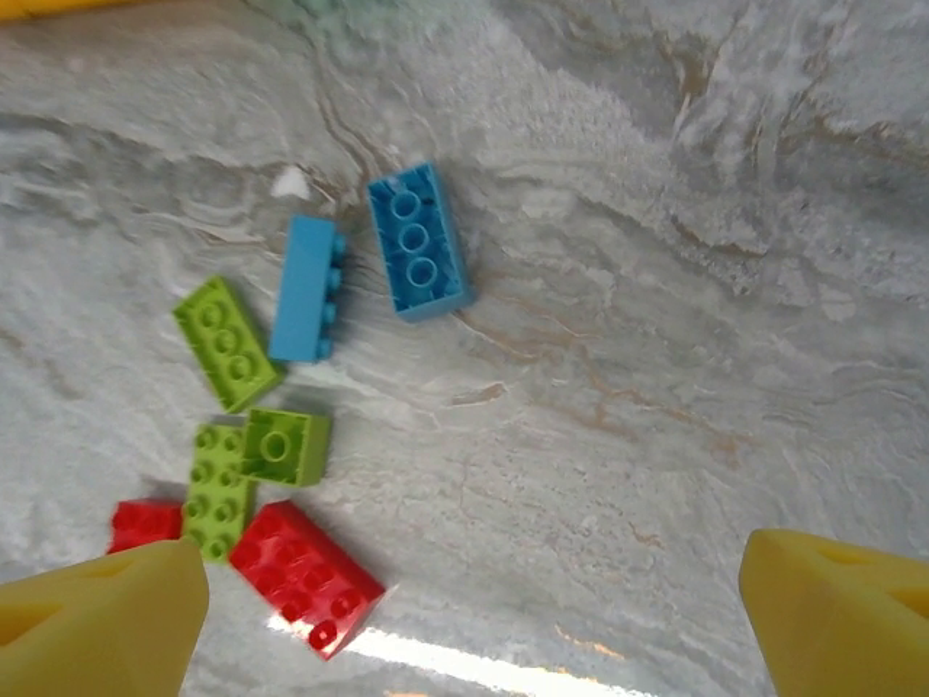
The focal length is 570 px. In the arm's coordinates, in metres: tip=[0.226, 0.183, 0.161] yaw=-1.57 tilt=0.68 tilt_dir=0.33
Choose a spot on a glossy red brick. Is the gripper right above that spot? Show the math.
Glossy red brick: pixel (305, 577)
Where the gripper would land: (564, 498)
Offset right in the image ≈ -0.107 m
Offset up in the image ≈ -0.030 m
Image right, in the arm's axes = (cos(yaw), sin(yaw)) = (cos(-1.57), sin(-1.57)) = (0.001, -1.000)
Image up, in the arm's axes = (-sin(yaw), cos(yaw)) = (1.000, 0.001)
Move = offset right · image right + offset up · image up = -0.107 · (0.001, -1.000) + (-0.030) · (1.000, 0.001) = (-0.030, 0.107) m
Goal = tip + move = (0.226, 0.183) + (-0.030, 0.107) = (0.196, 0.290) m
Distance to move = √((-0.030)² + 0.107²) = 0.111 m
Lined up (within 0.02 m)? 0.111 ≥ 0.02, so no
